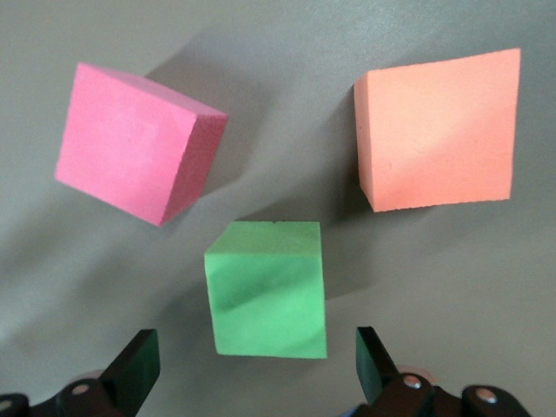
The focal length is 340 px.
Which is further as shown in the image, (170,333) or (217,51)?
(170,333)

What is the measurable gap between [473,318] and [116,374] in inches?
8.59

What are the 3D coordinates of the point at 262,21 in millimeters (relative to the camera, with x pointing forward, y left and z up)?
(191, 10, 108)

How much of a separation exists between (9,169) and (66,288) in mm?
96

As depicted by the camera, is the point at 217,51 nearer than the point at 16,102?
Yes

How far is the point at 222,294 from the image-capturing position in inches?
6.85

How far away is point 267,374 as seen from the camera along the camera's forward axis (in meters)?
0.255

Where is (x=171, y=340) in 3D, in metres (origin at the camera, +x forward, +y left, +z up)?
(0.258, 0.084, -0.101)

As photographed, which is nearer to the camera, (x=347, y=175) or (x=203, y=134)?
(x=203, y=134)

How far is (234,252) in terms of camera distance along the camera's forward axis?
17.0 cm

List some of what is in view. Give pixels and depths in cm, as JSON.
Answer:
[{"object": "green block", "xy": [268, 291], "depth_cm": 17.1}]

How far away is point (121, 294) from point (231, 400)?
0.121 m

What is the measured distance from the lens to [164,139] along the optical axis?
0.156 m

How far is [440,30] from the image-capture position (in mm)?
182

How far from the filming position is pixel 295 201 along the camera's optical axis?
21.8cm

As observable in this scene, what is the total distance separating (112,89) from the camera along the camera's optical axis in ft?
0.499

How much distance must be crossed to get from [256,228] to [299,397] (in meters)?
0.144

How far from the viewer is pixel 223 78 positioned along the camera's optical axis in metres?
0.202
